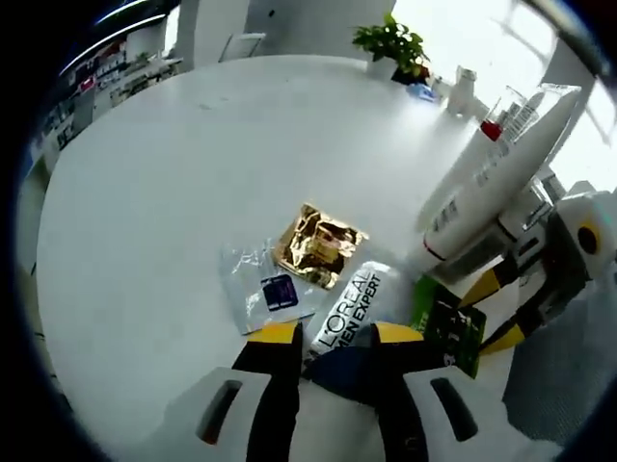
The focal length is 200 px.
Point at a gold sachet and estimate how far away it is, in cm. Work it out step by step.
Pixel: (315, 247)
Edge pixels: (289, 227), (344, 264)
Apparent size = sqrt((344 - 289)^2 + (264 - 227)^2) = 66 px
Real size ≈ 5.1 cm
Depth = focal length * real size / apparent size = 200 * 5.1 / 66 = 15.5 cm
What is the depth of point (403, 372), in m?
0.063
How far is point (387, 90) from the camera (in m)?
0.561
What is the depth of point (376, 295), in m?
0.143
